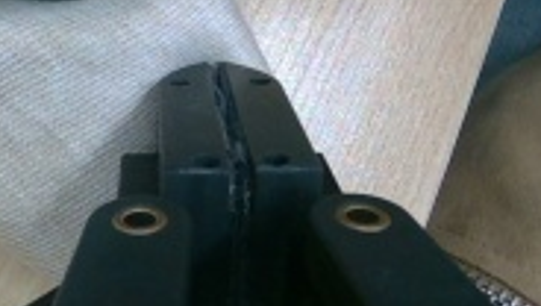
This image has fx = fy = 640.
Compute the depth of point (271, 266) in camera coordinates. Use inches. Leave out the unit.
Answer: 2.8
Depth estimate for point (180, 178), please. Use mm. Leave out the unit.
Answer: 65
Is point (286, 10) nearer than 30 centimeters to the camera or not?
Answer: Yes
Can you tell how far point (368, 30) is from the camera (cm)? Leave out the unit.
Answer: 13.5
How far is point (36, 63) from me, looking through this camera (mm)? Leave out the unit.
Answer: 87
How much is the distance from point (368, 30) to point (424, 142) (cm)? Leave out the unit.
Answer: 2.5
